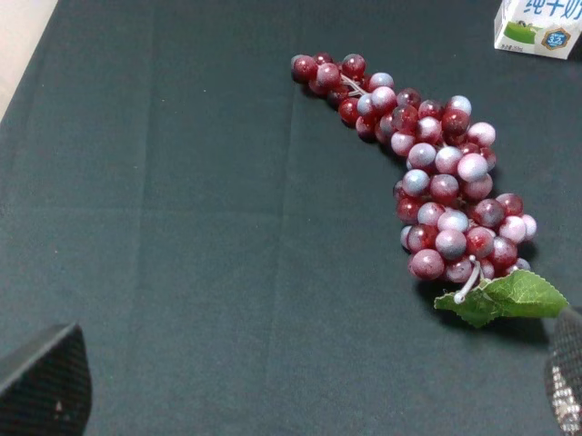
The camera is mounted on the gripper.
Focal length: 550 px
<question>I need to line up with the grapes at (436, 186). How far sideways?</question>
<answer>91 millimetres to the right</answer>
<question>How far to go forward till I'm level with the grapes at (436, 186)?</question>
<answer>~242 millimetres</answer>
